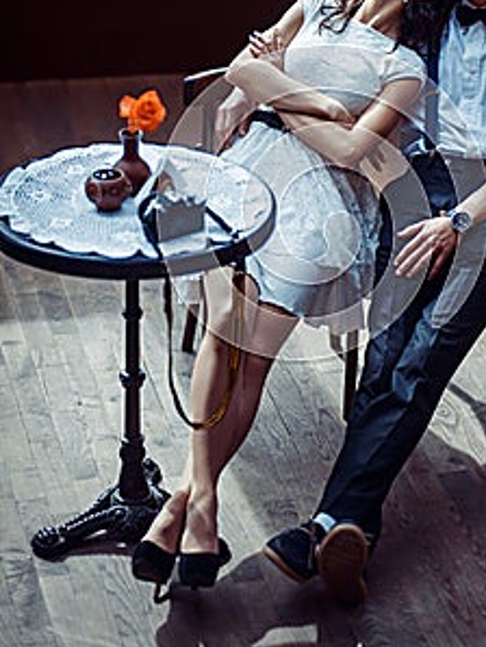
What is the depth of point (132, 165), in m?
3.57
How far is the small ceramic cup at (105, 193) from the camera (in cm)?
347.5
